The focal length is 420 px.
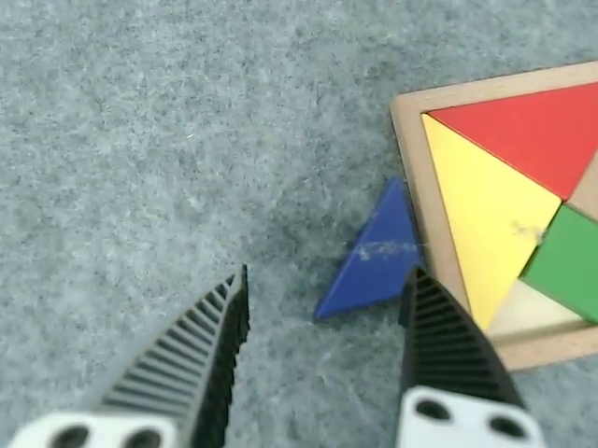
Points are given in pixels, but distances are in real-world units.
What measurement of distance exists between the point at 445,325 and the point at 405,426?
3.6 centimetres

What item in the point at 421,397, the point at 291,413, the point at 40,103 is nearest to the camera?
the point at 421,397

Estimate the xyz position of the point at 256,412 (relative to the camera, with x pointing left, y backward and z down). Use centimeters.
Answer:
(1.7, -17.0, 7.5)

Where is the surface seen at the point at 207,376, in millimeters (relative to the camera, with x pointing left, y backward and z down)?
(18, -86, 30)

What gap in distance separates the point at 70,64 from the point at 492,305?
0.214 m

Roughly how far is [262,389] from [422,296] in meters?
0.090

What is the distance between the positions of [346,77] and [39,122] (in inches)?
5.53

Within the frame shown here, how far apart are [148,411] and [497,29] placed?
0.214 metres

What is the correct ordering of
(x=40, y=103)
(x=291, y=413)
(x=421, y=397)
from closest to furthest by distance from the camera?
(x=421, y=397), (x=291, y=413), (x=40, y=103)

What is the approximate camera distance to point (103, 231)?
0.181m

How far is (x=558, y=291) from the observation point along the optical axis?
17.2 centimetres

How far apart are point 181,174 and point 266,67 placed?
63 millimetres

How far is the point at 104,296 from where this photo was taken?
6.98 inches

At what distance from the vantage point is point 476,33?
200 mm

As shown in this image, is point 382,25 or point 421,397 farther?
point 382,25

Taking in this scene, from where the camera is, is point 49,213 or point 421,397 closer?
point 421,397

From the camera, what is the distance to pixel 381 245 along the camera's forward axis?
17.2cm

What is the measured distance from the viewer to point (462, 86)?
0.185 meters

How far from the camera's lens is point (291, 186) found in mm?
186

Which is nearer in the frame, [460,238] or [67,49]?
[460,238]

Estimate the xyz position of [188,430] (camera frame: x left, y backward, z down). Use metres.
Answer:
(0.019, -0.073, 0.035)

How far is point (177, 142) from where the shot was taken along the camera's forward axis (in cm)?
18.9

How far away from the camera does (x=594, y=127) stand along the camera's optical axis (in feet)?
0.594
